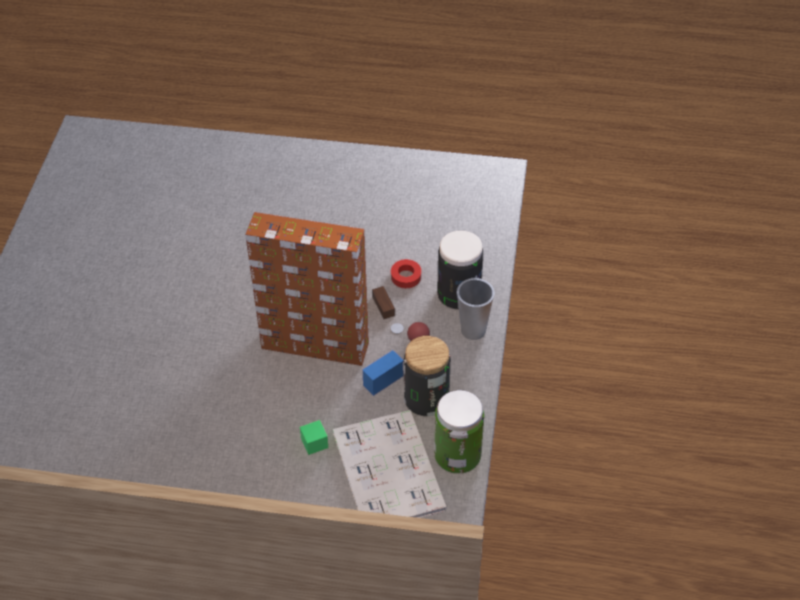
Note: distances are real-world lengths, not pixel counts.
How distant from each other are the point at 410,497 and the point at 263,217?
53.3 centimetres

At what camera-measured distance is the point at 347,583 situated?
75.01 inches

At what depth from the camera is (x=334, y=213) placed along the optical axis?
8.687ft

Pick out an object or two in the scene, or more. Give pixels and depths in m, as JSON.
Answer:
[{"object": "block", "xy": [314, 437], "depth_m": 2.250}]

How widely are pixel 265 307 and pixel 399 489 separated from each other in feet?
1.33

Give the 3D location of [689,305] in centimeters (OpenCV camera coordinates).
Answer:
(80.5, 1.5, 363.4)

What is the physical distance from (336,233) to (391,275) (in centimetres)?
35.1

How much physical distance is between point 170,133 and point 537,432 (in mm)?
1230

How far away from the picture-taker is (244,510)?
5.866 ft

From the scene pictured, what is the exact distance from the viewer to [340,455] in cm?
227.0

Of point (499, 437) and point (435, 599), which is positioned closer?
point (435, 599)

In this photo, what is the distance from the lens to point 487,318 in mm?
2396

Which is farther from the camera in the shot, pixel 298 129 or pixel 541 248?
pixel 298 129

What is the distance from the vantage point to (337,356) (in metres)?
2.39

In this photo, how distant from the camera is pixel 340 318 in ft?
7.55

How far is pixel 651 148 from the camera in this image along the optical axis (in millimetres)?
4044

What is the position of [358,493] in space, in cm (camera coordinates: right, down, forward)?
(-7.0, 32.6, 220.4)

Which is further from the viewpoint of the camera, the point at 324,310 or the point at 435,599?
the point at 324,310
